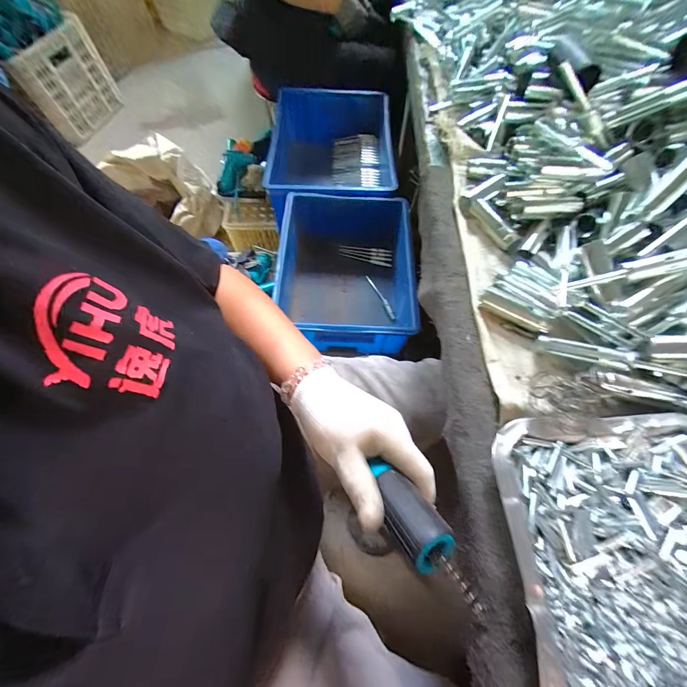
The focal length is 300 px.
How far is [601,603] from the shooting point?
0.681ft

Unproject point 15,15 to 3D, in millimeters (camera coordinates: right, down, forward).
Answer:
(-1234, -1234, 1141)

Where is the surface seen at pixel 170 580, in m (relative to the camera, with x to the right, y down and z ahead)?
(-0.091, 0.125, 0.160)

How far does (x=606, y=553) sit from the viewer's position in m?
0.219

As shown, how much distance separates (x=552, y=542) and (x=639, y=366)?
17.8cm

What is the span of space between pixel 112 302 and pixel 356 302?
0.548 metres

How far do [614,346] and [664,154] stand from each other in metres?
0.234

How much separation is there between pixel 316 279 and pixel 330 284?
0.035 metres

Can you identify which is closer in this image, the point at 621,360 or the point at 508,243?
the point at 621,360

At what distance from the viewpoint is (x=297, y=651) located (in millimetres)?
325

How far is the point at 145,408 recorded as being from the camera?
0.166m

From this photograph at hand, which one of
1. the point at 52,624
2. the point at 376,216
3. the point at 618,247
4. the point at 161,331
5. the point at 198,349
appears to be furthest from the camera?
the point at 376,216

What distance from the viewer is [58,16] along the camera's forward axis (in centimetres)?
118.8

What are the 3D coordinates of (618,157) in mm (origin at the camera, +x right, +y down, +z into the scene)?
(315, -214, 348)

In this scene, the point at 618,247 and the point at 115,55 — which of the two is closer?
the point at 618,247

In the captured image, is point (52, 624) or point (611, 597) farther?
point (611, 597)

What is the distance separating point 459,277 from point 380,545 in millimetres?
651

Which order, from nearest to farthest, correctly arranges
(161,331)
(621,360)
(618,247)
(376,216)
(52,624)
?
(52,624)
(161,331)
(621,360)
(618,247)
(376,216)

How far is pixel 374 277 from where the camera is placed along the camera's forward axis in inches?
28.92

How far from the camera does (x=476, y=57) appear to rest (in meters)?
0.540

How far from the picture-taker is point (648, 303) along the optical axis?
280 mm

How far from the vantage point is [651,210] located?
0.300 meters

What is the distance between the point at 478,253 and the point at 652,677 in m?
0.360
